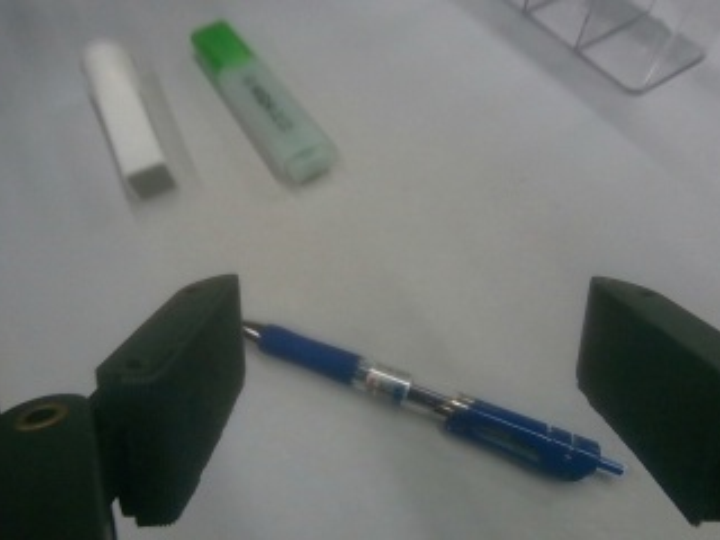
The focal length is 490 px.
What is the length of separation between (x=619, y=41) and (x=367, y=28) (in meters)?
0.138

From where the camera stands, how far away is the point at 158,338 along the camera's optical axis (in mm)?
74

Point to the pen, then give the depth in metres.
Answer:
(428, 399), 0.171 metres

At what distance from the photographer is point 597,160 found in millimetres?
230

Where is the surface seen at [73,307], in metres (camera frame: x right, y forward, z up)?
(-0.120, 0.205, -0.016)

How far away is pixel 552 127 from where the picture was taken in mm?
241

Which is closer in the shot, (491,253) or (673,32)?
(491,253)

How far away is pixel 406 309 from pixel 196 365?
0.428ft

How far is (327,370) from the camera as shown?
0.180m

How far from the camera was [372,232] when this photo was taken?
21.6cm

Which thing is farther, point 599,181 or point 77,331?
point 599,181

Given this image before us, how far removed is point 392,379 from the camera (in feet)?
0.570

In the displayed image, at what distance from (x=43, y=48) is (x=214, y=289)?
289 mm

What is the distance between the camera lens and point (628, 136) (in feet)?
0.775

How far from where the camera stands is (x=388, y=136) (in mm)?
243

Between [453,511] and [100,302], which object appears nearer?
[453,511]

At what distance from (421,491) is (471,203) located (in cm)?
12.3

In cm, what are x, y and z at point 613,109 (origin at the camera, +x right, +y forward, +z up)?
(12.9, 24.5, 8.2)
